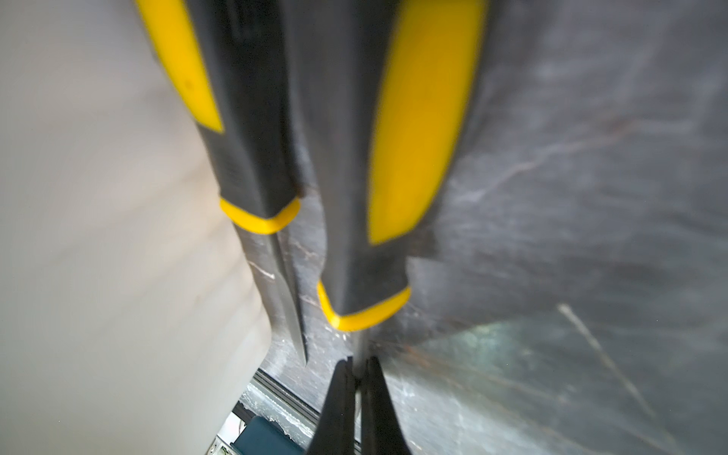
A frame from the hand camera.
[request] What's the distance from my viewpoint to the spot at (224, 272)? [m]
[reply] 0.073 metres
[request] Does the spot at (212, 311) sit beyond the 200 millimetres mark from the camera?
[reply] no
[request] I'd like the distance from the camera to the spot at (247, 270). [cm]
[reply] 8.7 centimetres
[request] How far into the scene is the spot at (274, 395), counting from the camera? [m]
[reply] 0.265 metres
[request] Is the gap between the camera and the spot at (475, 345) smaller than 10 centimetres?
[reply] yes
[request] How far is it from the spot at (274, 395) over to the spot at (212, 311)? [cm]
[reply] 24.4 centimetres
